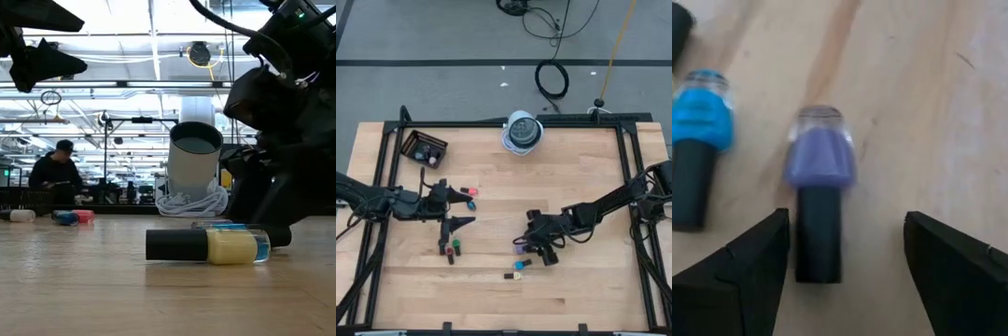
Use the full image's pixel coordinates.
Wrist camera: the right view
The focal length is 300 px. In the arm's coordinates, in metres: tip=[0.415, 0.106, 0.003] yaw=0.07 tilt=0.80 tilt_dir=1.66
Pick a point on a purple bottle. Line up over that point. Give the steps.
Purple bottle: pixel (820, 177)
Going straight down, the gripper lands at: (843, 221)
Offset right in the picture ~ -0.008 m
Offset up in the picture ~ 0.012 m
Picture right, in the arm's axes = (cos(yaw), sin(yaw)) = (cos(0.07), sin(0.07)) = (0.998, 0.070)
Picture up, in the arm's axes = (-sin(yaw), cos(yaw)) = (-0.070, 0.998)
Move = offset right * picture right + offset up * picture up = -0.008 * (0.998, 0.070) + 0.012 * (-0.070, 0.998) = (-0.009, 0.011) m
New position = tip + move = (0.415, 0.106) + (-0.009, 0.011) = (0.406, 0.117) m
Length of the move = sqrt((-0.009)**2 + 0.011**2) = 0.014 m
Already lined up (within 0.02 m)? 0.014 < 0.02, so yes
